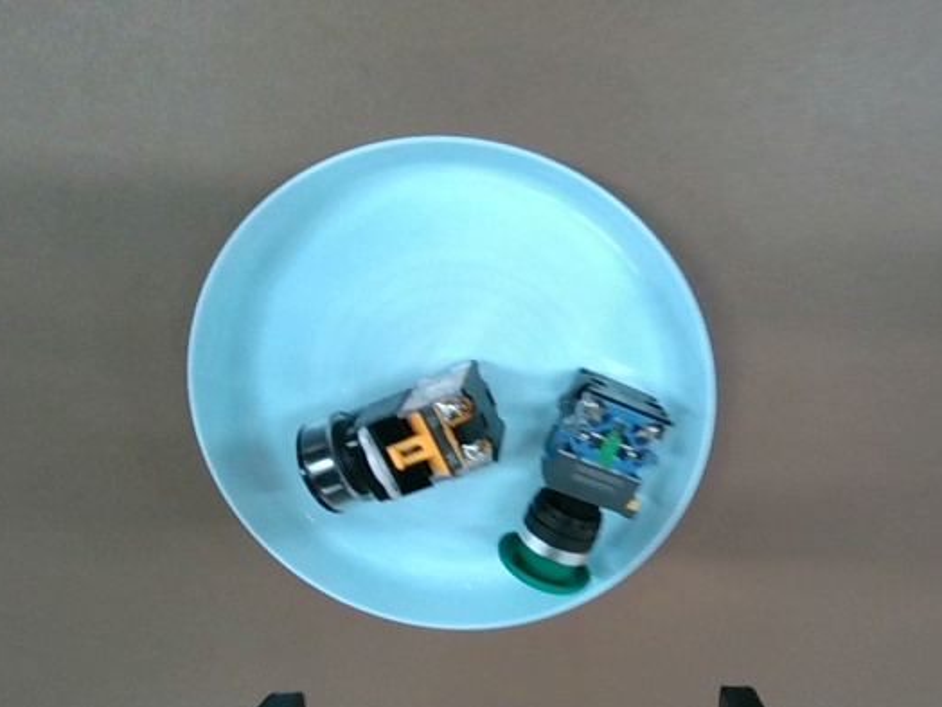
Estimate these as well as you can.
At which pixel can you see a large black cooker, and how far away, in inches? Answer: Can't see any large black cooker
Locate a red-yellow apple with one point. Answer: Can't see any red-yellow apple
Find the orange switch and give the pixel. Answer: (396, 454)
